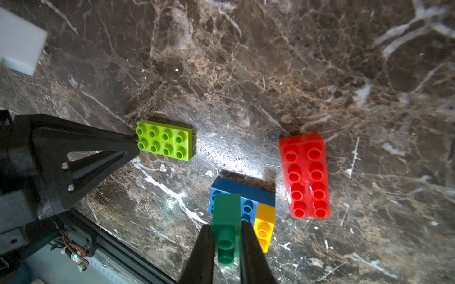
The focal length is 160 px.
**Question:** To aim the TCP right at the lime brick at (166, 140), is that up or down in the image?
[1] down
[2] up
**Answer:** 2

**Question:** How much farther forward along the gripper's axis is the lime brick at (166, 140) than the fingertips?
[1] 6 cm
[2] 4 cm
[3] 9 cm
[4] 13 cm
**Answer:** 3

**Question:** What distance along the pointing axis separates the jaws from the yellow brick at (264, 222) in cm? Roughly is fine.
**Answer:** 3 cm

**Question:** How far should the hand move laterally to line up with the yellow brick at (264, 222)?
[1] left: 3 cm
[2] right: 3 cm
**Answer:** 2

